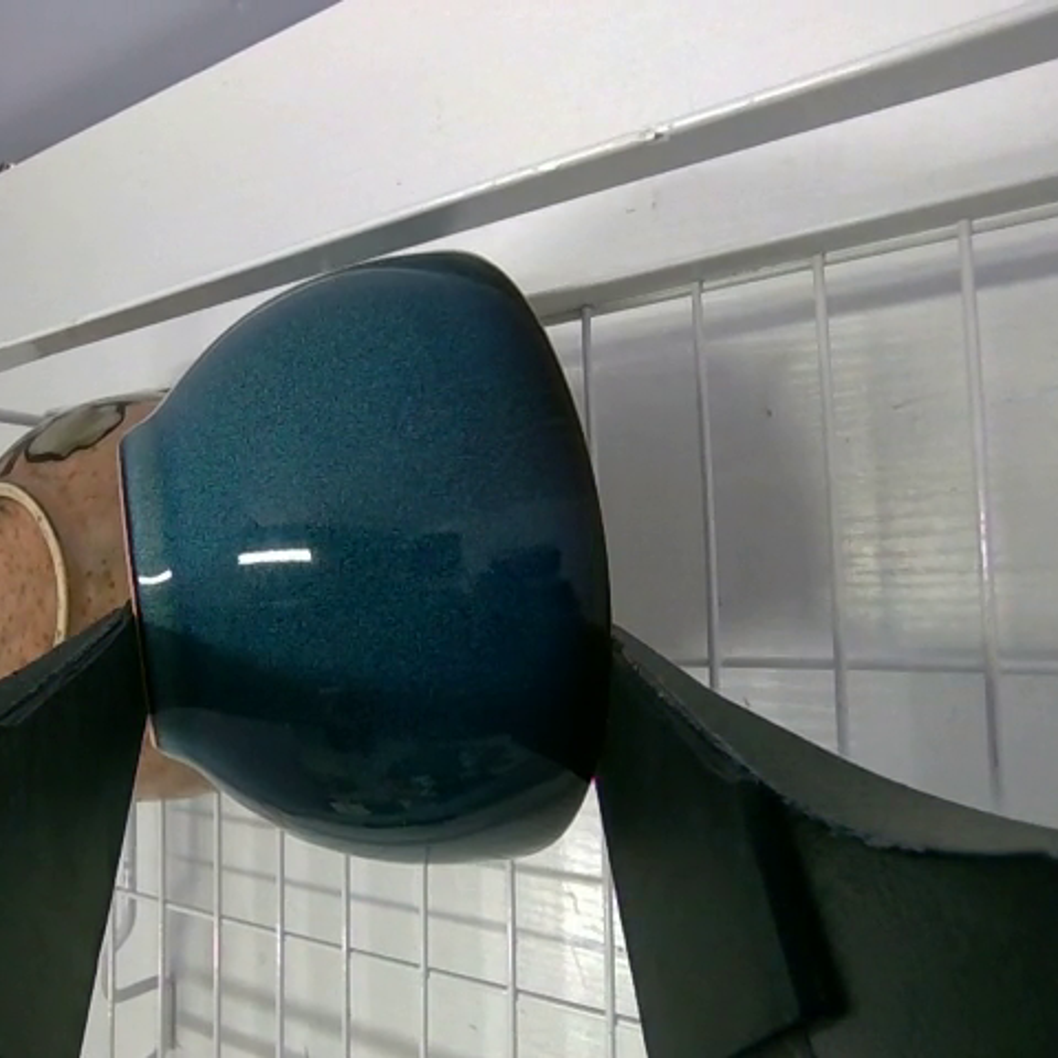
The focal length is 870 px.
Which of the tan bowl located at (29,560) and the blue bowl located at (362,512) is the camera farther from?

It's the tan bowl.

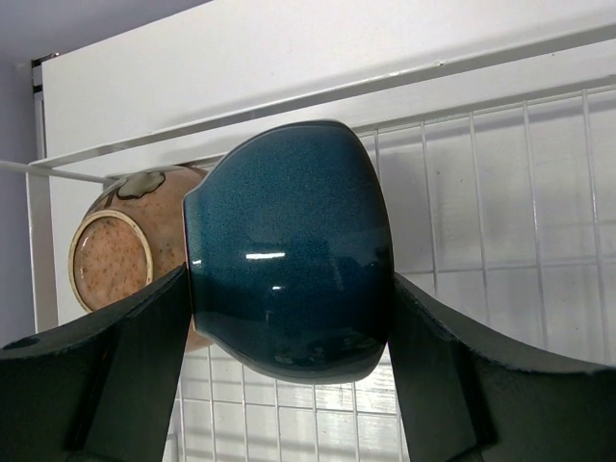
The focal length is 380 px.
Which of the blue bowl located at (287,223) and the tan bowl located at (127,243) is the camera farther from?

It's the tan bowl.

